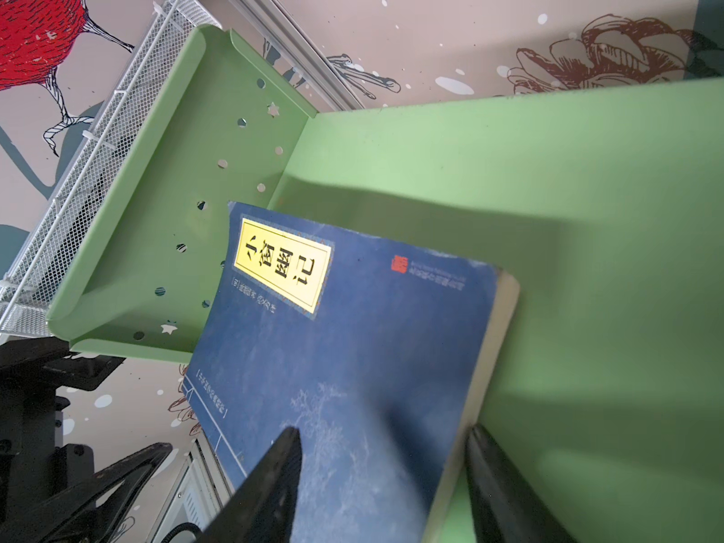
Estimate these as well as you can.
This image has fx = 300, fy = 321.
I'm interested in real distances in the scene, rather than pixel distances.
What distance separates pixel 258,487 from pixel 628,264?
11.3 cm
Report the depth value at pixel 306,151.
22.9 cm
Looking at this photo, would you say pixel 302,224 is nearer to the camera than pixel 722,40? Reply YES or NO.
YES
What's the distance from my viewpoint to pixel 628,264?
8.3 cm
How far from the camera would you say pixel 258,487 is?
7.1 cm
Tell me the distance between the camera and pixel 273,394.
14.8 cm
